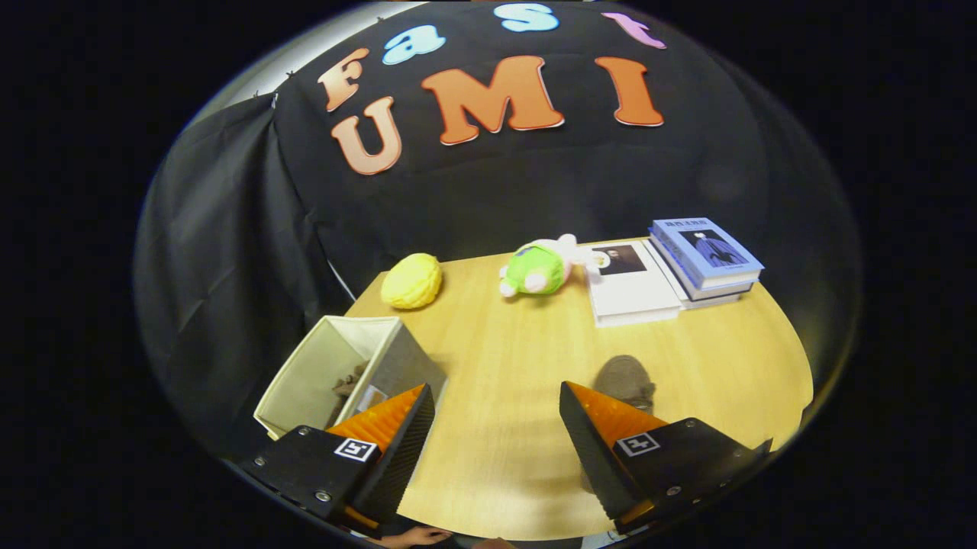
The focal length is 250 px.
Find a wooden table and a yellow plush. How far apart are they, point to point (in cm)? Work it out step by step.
Wooden table: at (504, 365), depth ≈ 39.9 cm
Yellow plush: at (411, 280), depth ≈ 56.0 cm
Gap in the image plane ≈ 26.9 cm
Depth gap = 56.0 - 39.9 = 16.1 cm
Distance = sqrt(gap in the image plane^2 + depth gap^2) = sqrt(26.9^2 + 16.1^2) = 31.3 cm
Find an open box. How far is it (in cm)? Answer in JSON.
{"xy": [346, 374], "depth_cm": 37.3}
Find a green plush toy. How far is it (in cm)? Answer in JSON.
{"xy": [536, 269], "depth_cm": 44.6}
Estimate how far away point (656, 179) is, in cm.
57.2
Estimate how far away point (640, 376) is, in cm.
24.8
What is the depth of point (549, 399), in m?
0.32
